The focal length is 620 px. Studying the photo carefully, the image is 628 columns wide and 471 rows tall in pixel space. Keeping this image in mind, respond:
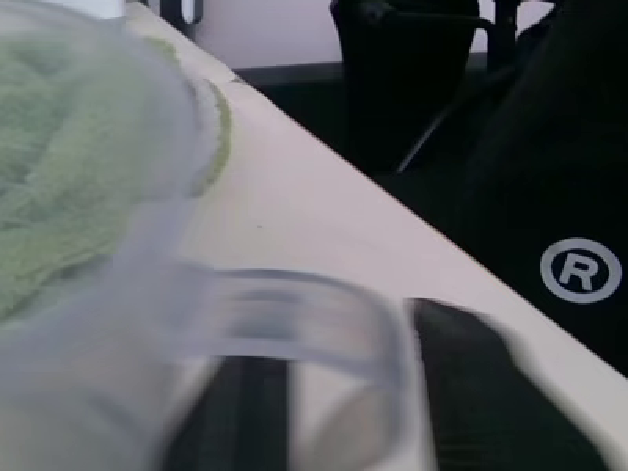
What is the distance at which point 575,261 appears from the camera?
404 mm

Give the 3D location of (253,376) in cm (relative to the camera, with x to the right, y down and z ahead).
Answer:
(-0.7, 1.7, 7.5)

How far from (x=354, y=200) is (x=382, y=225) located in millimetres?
20

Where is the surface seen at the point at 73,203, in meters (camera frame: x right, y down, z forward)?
(-0.070, -0.009, 0.176)

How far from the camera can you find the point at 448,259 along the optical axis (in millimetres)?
245

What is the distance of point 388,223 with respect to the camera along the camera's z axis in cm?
26.2

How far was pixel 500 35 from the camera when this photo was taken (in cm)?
94.1

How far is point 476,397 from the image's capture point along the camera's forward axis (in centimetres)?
7.2

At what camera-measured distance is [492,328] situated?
86mm

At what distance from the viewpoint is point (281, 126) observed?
1.035ft

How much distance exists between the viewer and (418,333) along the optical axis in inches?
3.37

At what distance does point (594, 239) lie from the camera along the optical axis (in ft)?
1.289

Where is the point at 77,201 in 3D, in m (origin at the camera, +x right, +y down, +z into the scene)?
(-0.069, -0.010, 0.177)
